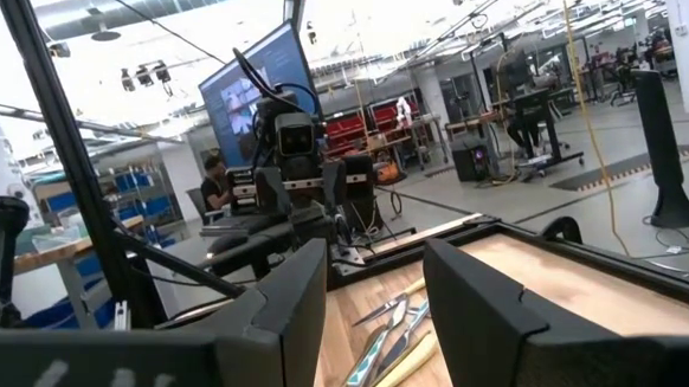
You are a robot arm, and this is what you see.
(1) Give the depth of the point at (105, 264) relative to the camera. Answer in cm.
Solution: 68.8 cm
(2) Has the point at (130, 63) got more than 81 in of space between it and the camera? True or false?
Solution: true
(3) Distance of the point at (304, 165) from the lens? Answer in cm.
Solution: 49.5 cm
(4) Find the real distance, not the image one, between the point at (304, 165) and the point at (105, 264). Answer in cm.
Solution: 45.9 cm
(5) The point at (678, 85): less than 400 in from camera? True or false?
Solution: true
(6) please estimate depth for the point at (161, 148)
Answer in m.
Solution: 5.166 m
